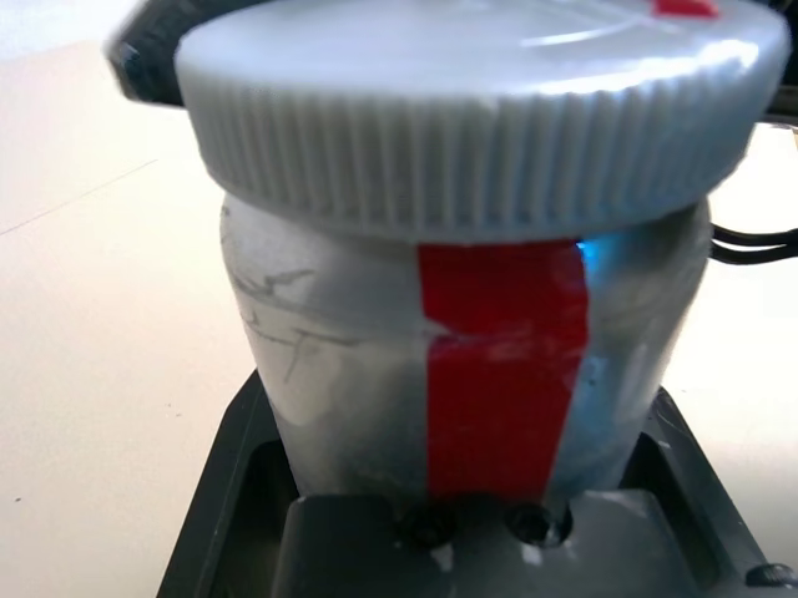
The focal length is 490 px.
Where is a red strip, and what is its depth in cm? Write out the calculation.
Position in the image: (508, 302)
Edges: (427, 374), (576, 370)
Span in the image = √((576 − 427)² + (374 − 370)²) = 149 px
Actual span ≈ 1.7 cm
Distance from the camera = focal length × actual span / span in the image = 490 × 1.7 / 149 = 5.6 cm
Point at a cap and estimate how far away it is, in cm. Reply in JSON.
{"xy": [425, 121], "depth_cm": 4.5}
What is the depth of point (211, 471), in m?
0.078
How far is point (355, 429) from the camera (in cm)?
6.4
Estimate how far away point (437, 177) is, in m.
0.049
